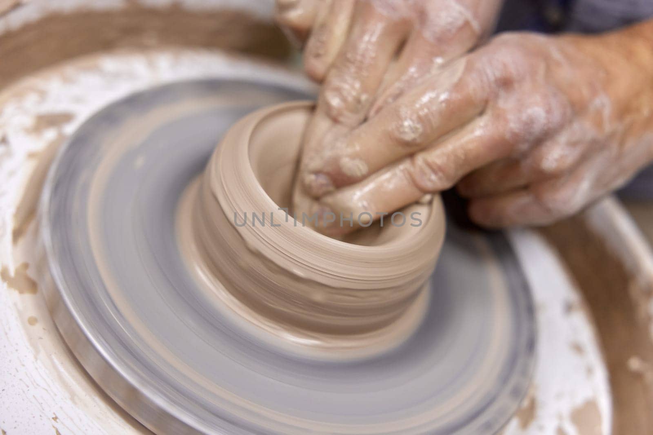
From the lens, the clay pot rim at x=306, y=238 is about 0.36 m away.
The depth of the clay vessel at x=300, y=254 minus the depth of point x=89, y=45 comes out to -0.15 m.
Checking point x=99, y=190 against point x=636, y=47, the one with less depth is point x=99, y=190.
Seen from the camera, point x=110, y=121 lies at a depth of 0.45 m.
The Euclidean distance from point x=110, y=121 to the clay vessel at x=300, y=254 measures 0.16 m.
